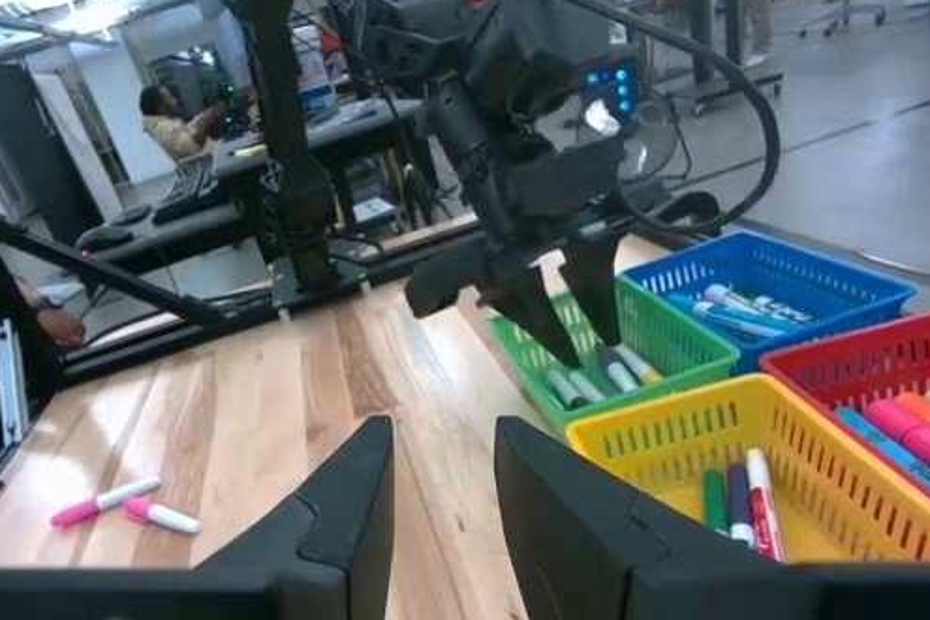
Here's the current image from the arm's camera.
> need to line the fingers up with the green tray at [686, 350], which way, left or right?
Right.
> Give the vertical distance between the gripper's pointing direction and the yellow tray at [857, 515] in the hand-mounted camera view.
Down: 11.6 centimetres.
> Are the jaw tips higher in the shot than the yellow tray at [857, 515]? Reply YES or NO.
YES.
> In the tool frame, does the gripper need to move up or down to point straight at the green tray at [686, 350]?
Down.
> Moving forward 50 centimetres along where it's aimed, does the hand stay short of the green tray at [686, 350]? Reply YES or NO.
NO.
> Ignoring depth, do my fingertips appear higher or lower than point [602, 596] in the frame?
Higher.
